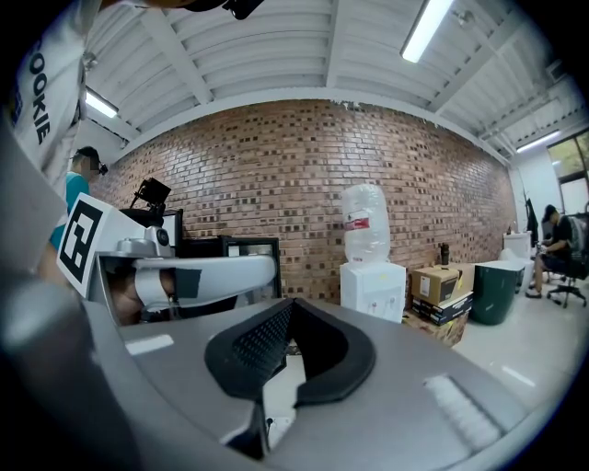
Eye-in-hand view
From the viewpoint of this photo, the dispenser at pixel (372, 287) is 0.606 metres away.
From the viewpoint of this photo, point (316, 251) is 1.038 metres away.
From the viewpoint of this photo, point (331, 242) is 1.040 metres away.
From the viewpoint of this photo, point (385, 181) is 1.062 metres away.
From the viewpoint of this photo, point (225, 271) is 0.087 metres away.
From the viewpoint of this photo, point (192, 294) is 0.076 metres away.
